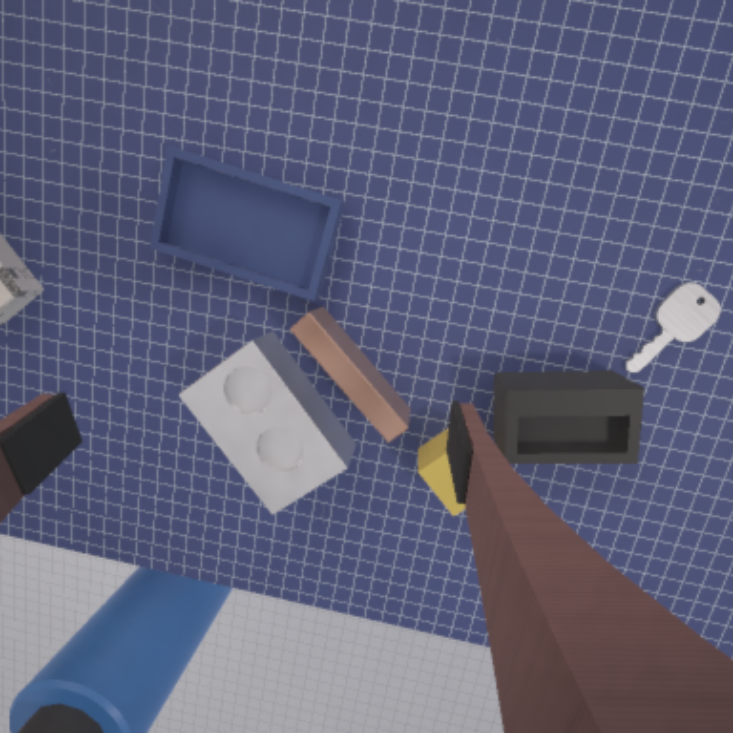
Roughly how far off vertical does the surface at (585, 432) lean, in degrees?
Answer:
90°.
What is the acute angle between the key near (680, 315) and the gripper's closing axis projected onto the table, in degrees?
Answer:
52°.
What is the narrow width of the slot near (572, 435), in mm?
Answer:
19 millimetres.
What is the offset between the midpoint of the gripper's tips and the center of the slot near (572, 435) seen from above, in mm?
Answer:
117 millimetres.
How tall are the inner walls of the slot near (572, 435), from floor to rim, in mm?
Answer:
10 millimetres.
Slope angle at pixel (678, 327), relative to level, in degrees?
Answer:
2°.
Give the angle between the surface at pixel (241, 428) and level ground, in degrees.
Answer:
0°.
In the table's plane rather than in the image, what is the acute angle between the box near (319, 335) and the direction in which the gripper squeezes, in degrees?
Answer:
48°.
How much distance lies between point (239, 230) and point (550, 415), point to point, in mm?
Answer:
181 millimetres.
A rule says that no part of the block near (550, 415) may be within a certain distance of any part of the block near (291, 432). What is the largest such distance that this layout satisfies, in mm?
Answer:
77 millimetres.
